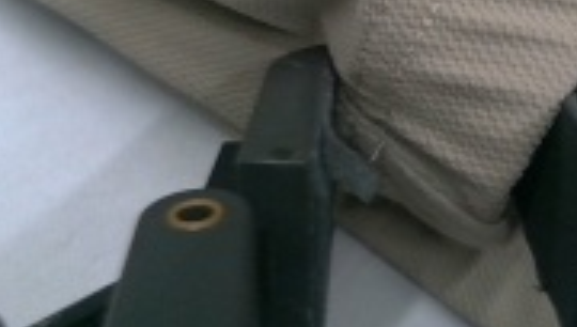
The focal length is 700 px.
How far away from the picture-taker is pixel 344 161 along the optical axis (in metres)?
0.098

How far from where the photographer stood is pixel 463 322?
0.119m

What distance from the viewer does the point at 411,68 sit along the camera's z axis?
0.087m

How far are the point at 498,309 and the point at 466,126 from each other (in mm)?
42

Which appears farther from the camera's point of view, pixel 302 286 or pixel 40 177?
pixel 40 177

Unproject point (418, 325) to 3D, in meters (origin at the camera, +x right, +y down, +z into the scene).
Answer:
(0.022, 0.027, 0.119)

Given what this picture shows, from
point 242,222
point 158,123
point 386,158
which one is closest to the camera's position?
point 242,222

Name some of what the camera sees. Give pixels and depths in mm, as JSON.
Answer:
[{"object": "cloth", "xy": [508, 33], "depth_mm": 84}]

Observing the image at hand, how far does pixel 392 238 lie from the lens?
11.9 centimetres

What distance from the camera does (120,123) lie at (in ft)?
0.394

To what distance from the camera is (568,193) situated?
0.261 ft

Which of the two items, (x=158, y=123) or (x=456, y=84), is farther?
(x=158, y=123)

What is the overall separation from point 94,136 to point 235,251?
0.069 meters

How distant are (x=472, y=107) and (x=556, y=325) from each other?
45 mm

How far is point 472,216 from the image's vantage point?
0.093m

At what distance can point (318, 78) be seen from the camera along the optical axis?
0.308ft

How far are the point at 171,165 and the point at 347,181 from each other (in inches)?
1.22

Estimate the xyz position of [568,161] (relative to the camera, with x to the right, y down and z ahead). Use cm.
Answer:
(3.3, 0.0, 8.0)
